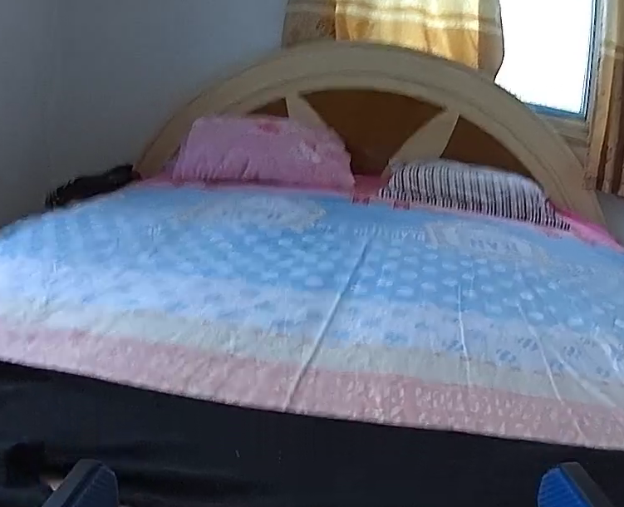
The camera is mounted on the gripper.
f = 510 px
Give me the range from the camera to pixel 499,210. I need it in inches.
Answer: ~60.9 in
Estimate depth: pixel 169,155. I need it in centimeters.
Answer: ~205.9 cm
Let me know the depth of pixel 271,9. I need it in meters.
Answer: ~1.897 m
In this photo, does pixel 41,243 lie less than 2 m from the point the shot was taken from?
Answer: yes
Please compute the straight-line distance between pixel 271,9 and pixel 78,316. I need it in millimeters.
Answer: ~1664 mm
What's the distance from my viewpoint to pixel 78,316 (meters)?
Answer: ~0.630 m
